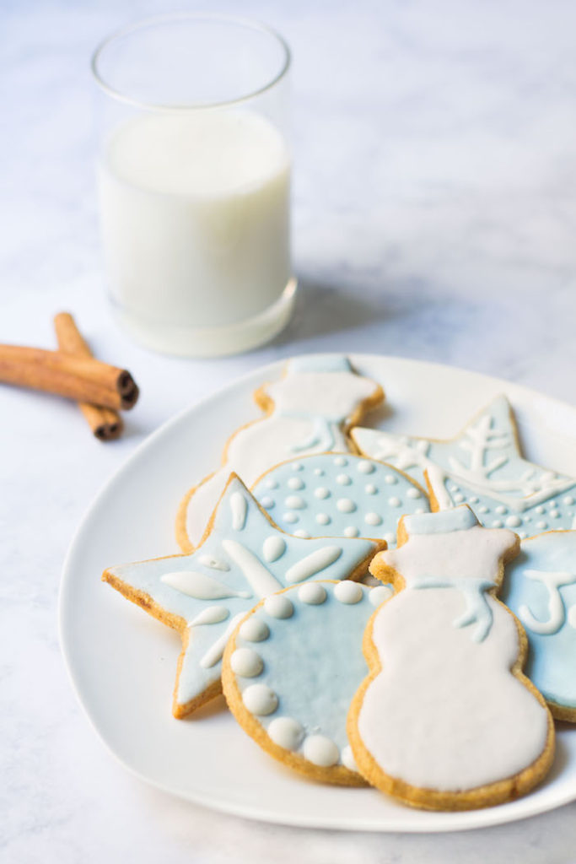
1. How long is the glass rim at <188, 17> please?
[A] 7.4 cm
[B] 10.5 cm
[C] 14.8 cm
[A] 7.4 cm
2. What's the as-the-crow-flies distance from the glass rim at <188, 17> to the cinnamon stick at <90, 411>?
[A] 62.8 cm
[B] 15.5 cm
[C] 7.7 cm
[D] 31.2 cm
[B] 15.5 cm
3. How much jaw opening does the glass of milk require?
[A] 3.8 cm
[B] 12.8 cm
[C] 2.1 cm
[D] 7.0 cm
[D] 7.0 cm
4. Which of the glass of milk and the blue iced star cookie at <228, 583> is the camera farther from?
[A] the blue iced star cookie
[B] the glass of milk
[B] the glass of milk
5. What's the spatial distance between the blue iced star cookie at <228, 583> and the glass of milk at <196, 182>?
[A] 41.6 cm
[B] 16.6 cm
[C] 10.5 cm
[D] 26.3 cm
[B] 16.6 cm
